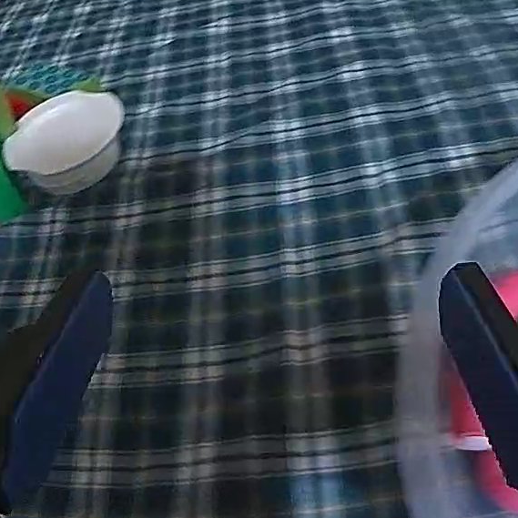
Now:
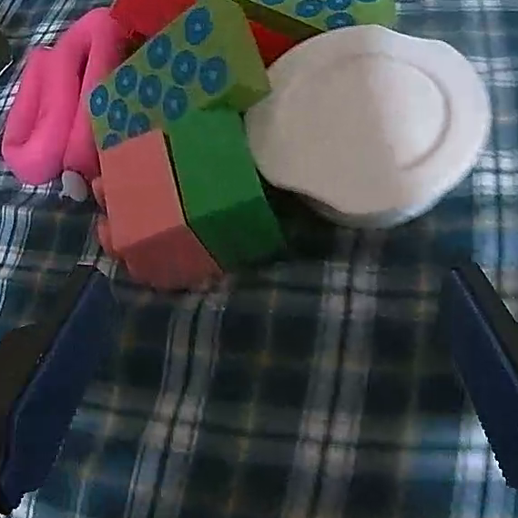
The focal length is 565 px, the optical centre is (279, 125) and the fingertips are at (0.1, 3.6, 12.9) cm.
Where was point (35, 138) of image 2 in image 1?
out of view
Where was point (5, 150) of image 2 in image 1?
out of view
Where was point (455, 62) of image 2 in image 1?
[111, 102]
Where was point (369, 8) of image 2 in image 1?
[81, 85]
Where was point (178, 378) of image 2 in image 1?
out of view
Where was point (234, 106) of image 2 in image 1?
out of view
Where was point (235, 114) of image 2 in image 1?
out of view
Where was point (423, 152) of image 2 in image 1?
[85, 146]
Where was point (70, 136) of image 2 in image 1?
out of view
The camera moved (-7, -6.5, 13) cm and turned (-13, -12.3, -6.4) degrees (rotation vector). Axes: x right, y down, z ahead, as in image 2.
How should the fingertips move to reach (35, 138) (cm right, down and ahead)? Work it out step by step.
Same point in image 1: out of view, so can't triangulate
Depth by eye ≈ 18.0 cm
Right of the camera ≈ -8.4 cm
Down from the camera ≈ 0.5 cm
Offset = (right, down, depth) − fingertips = (-8.4, 0.5, 18.0) − (0.1, 3.6, 12.9) = (-8.5, -3.1, 5.1) cm
Between the fingers? no
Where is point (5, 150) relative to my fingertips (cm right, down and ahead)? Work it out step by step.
Same point in image 1: out of view, so can't triangulate
Depth by eye ≈ 18.1 cm
Right of the camera ≈ -9.6 cm
Down from the camera ≈ 0.9 cm
Offset = (right, down, depth) − fingertips = (-9.6, 0.9, 18.1) − (0.1, 3.6, 12.9) = (-9.7, -2.7, 5.2) cm
Between the fingers? no
